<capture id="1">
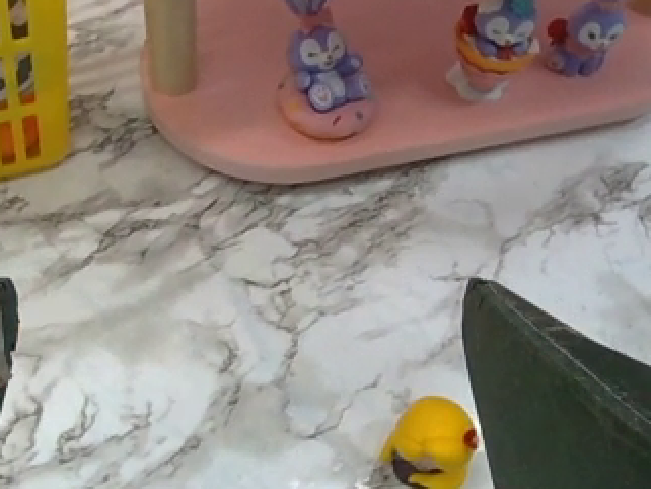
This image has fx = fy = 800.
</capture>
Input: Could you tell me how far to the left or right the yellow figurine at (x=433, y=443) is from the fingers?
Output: 3.1in to the right.
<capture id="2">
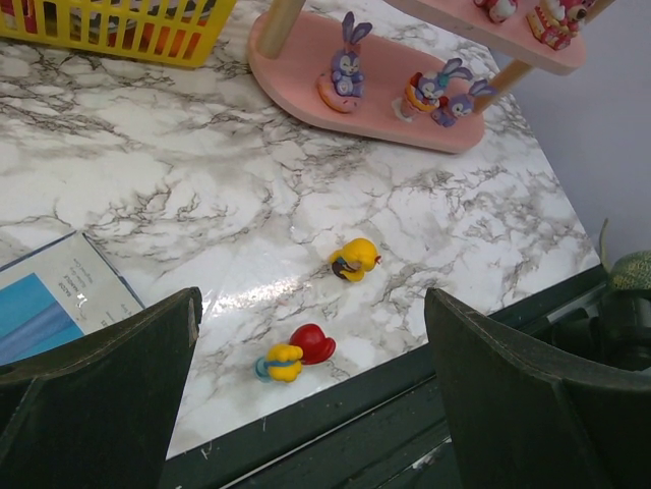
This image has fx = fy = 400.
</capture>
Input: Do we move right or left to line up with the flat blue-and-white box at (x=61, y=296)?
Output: Left.
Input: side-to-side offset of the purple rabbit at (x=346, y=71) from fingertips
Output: 1.1in to the right.
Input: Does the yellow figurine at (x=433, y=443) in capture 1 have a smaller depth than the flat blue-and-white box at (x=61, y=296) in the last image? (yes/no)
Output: No.
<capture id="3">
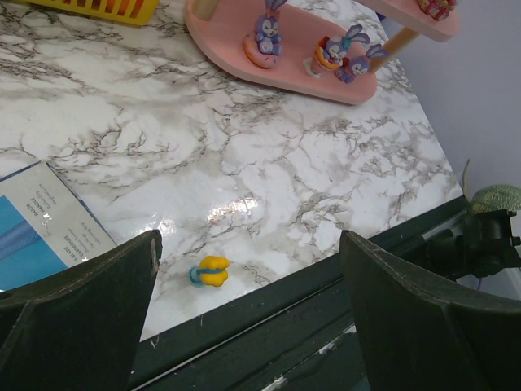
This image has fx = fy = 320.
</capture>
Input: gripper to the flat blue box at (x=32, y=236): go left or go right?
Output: Left.
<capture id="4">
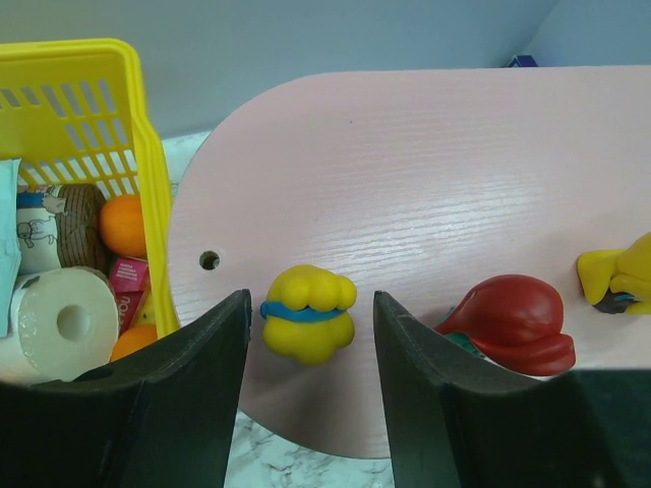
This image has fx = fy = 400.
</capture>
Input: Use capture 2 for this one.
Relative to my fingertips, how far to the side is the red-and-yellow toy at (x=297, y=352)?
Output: 0.7in to the left.
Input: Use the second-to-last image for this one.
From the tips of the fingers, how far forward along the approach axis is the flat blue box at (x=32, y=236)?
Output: Roughly 2.5in.
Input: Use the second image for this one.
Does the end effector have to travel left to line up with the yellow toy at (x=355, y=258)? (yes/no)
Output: No.
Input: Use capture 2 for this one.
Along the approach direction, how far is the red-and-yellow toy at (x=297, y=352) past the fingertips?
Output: Roughly 2.5in.
